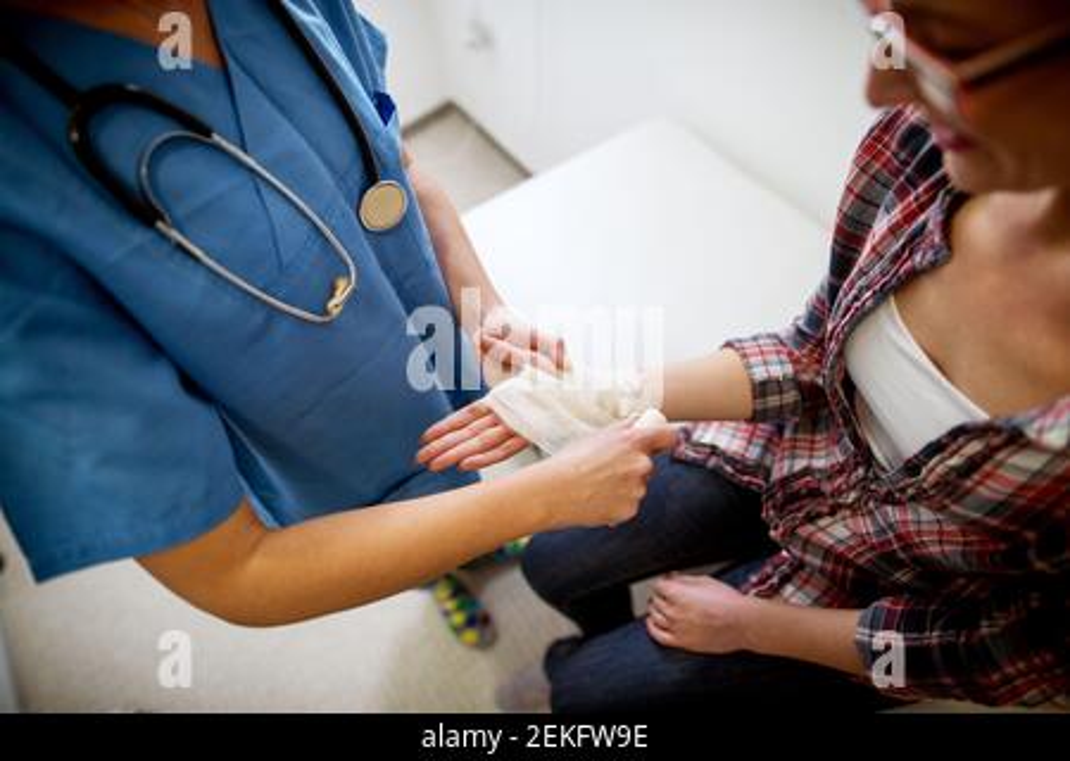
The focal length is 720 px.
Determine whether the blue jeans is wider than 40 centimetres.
No.
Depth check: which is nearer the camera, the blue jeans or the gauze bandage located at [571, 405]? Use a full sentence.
Of the gauze bandage located at [571, 405] and the blue jeans, the one nearer the lens is the gauze bandage.
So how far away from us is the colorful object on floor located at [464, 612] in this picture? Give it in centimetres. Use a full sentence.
The distance between the camera and the colorful object on floor located at [464, 612] comes out to 128.8 centimetres.
